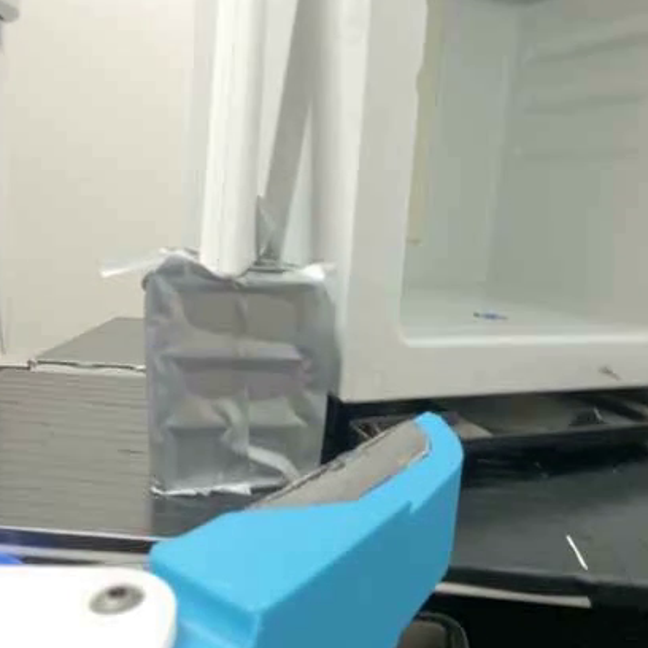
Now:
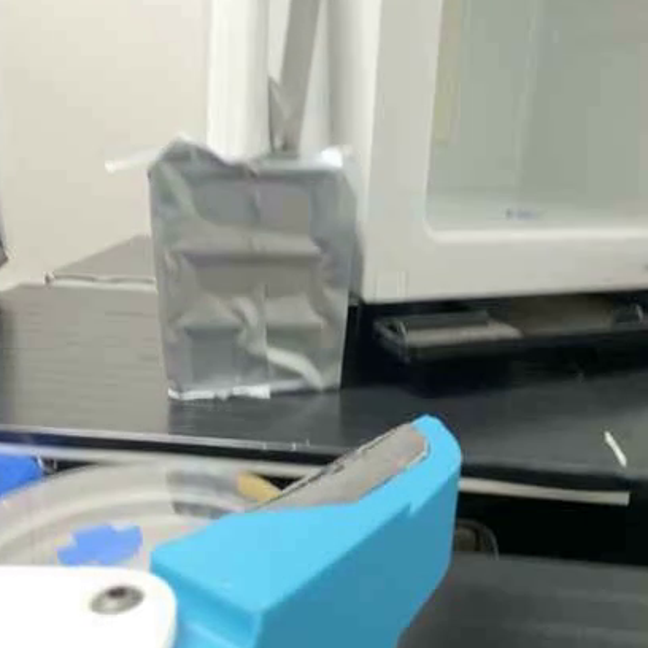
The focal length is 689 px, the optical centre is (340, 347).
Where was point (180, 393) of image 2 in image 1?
[163, 490]
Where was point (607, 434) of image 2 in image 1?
[568, 535]
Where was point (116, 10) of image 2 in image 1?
[107, 104]
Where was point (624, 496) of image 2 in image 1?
[585, 600]
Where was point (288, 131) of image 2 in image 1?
[272, 240]
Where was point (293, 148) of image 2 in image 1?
[276, 256]
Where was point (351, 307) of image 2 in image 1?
[329, 407]
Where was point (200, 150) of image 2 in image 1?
[194, 265]
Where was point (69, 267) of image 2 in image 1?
[51, 351]
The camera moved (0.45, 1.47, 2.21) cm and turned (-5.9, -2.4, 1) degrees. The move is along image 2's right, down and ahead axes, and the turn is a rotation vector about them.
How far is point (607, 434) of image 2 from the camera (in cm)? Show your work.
Same point in image 1: (568, 535)
Lens distortion: small
Corrected for the turn = (568, 535) rotated by (5.9, 2.4, -1) degrees = (598, 459)
Parallax in y = 459 − 434 = 25 px
Pixels from centre = 459 − 347 = 112 px
Depth = (focal length × move down − pixels from centre × move ahead) / parallax = (689 × 1.47 − 112 × 2.21) / 25 = (1012.83 − 247.52) / 25 = 765.31 / 25 = 30.6 cm
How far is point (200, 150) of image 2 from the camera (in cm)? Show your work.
Same point in image 1: (194, 265)
Lens distortion: small
Corrected for the turn = (194, 265) rotated by (5.9, 2.4, -1) degrees = (220, 195)
Parallax in y = 195 − 150 = 45 px
Pixels from centre = 195 − 347 = -152 px
Depth = (focal length × move down − pixels from centre × move ahead) / parallax = (689 × 1.47 − (-152) × 2.21) / 45 = (1012.83 − (-335.92)) / 45 = 1348.75 / 45 = 30.0 cm
